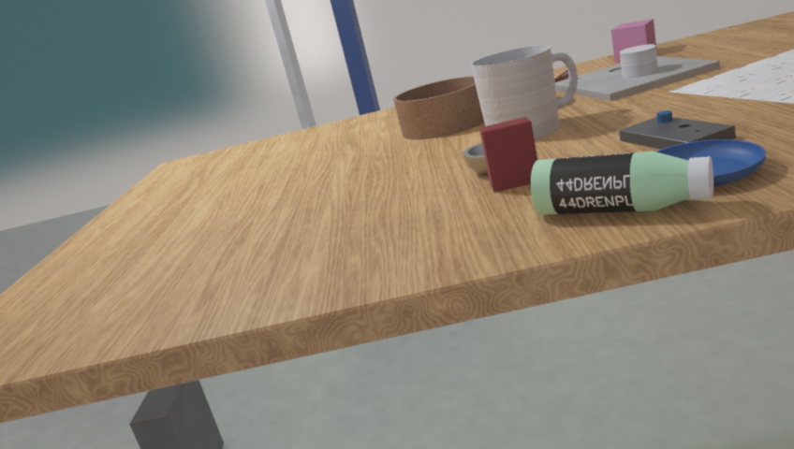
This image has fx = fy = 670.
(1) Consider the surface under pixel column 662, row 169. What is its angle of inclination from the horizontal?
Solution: ~48 degrees.
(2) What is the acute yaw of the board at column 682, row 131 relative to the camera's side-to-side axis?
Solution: ~69 degrees.
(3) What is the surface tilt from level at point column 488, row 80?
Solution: ~88 degrees.
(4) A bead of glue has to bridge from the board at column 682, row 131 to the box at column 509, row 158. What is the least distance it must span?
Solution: ~0.107 metres.
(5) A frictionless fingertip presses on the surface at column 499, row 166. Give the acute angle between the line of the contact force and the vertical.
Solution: ~90 degrees.
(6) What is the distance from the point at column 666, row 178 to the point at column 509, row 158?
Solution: ~0.165 metres.
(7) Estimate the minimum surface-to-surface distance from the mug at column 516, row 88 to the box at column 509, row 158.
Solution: ~0.128 metres.
